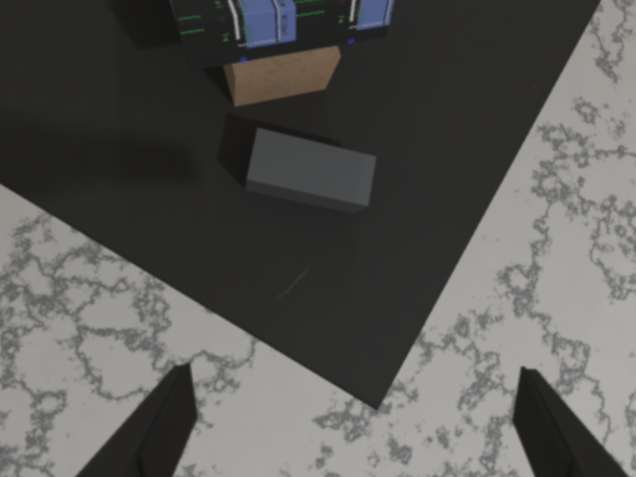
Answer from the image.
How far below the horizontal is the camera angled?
79 deg.
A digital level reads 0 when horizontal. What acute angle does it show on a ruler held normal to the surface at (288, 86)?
0 deg.
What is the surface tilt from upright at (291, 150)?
90 deg.
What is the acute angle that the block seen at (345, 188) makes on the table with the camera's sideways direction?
10 deg.
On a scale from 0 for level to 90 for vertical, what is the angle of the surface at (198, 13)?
22 deg.
